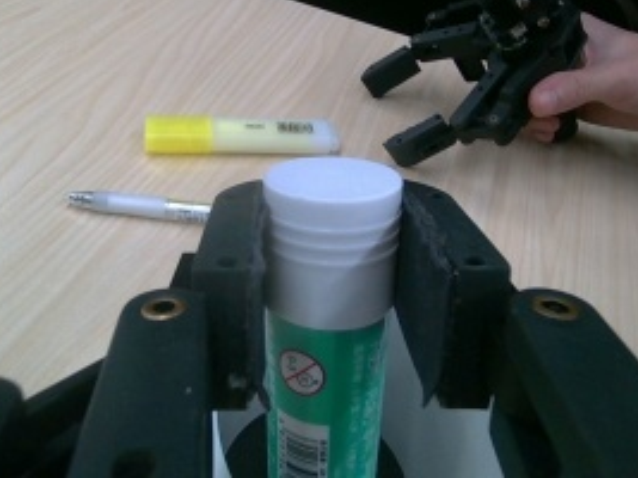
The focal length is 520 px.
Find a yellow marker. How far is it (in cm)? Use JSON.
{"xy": [180, 135], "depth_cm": 31.2}
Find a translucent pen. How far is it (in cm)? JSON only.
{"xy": [106, 201], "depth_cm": 27.7}
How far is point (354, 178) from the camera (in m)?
0.096
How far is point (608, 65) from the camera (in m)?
0.313
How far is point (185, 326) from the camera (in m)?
0.067
